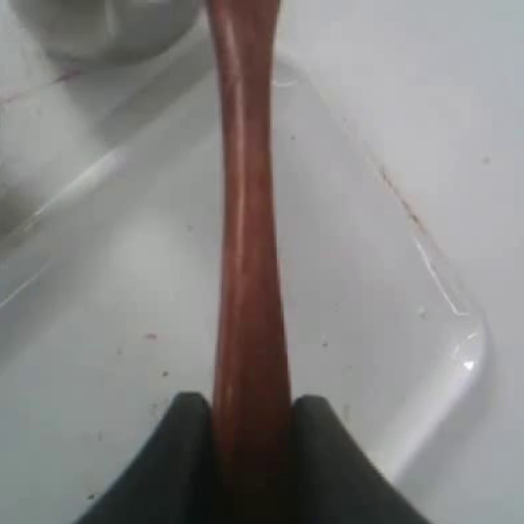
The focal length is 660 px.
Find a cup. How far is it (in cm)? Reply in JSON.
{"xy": [109, 27], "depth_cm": 22.2}
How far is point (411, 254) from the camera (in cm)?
33.0
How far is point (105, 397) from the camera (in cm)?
25.8
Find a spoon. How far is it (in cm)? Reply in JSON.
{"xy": [245, 242], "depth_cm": 10.7}
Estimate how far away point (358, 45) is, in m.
0.325
